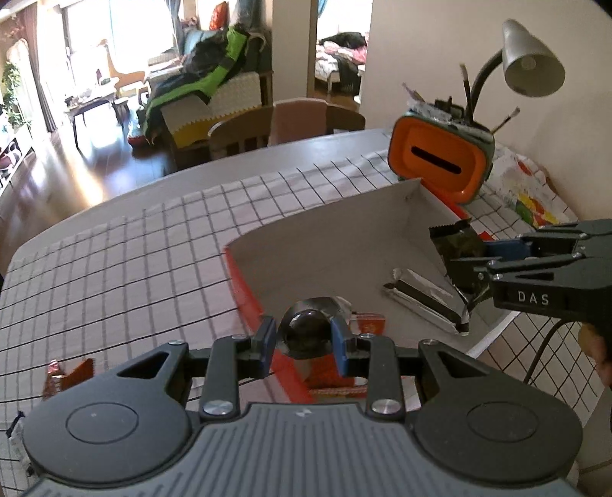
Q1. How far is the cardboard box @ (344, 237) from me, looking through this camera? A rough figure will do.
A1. 37 cm

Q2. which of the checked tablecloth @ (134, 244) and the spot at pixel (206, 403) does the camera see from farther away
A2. the checked tablecloth @ (134, 244)

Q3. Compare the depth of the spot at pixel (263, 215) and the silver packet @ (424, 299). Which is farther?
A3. the spot at pixel (263, 215)

